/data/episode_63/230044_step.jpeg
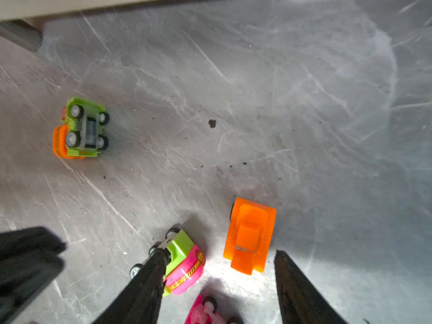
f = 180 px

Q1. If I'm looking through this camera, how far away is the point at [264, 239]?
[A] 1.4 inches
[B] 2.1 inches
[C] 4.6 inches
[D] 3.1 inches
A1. [C]

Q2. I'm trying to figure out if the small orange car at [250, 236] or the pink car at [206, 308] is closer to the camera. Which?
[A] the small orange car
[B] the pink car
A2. [A]

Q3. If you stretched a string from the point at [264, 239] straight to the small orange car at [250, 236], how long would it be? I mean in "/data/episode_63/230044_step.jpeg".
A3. 0.6 inches

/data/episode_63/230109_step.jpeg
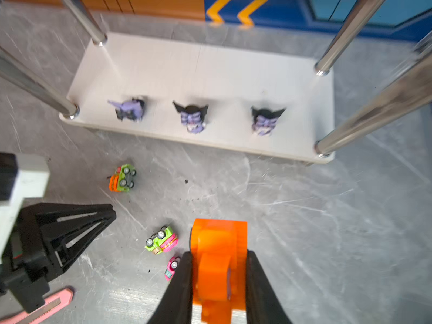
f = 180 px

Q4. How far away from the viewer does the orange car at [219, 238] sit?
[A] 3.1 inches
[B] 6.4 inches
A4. [A]

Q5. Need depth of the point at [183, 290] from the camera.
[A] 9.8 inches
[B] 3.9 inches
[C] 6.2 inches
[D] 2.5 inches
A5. [D]

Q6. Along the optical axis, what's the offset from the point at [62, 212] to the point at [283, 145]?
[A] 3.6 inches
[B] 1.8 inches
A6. [A]

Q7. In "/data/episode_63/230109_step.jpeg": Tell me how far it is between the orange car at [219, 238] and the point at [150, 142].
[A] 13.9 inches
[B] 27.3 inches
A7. [A]

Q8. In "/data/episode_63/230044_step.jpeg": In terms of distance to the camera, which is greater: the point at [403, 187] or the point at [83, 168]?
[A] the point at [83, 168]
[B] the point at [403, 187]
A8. [A]

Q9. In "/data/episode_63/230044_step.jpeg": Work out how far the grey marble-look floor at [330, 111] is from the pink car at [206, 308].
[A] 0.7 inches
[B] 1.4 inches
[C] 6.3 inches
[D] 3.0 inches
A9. [C]

